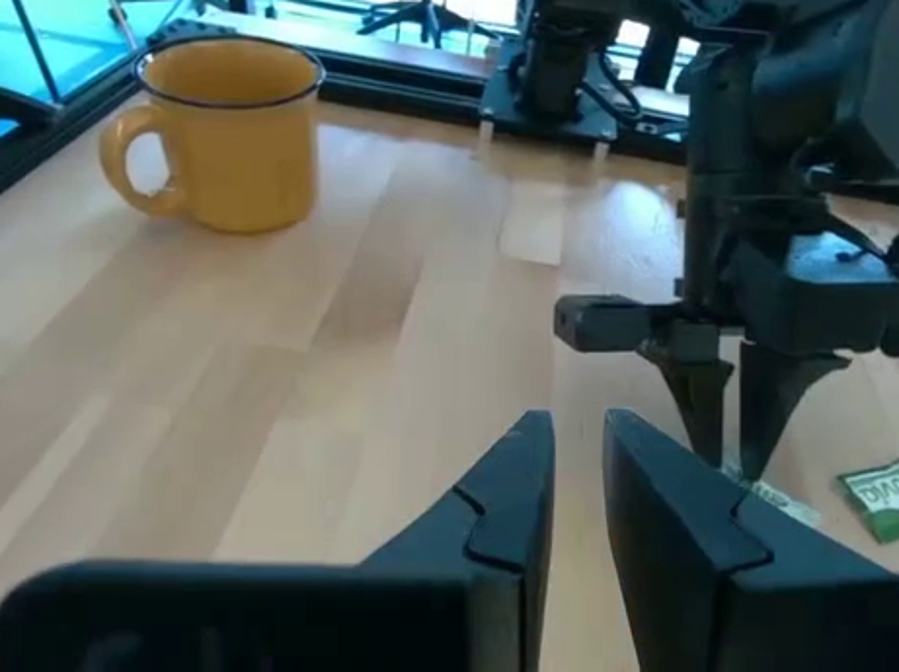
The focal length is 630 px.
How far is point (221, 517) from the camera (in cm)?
28.0
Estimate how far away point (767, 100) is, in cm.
25.3
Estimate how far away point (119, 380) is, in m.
0.326
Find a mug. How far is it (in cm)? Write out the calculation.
Position in the image: (231, 86)
Edges: (205, 225), (215, 38)
Span in the image = sqrt((215 - 205)^2 + (225 - 38)^2) = 187 px
Physical span: about 12.6 cm
Depth = focal length * physical span / span in the image = 630 * 12.6 / 187 = 42.4 cm
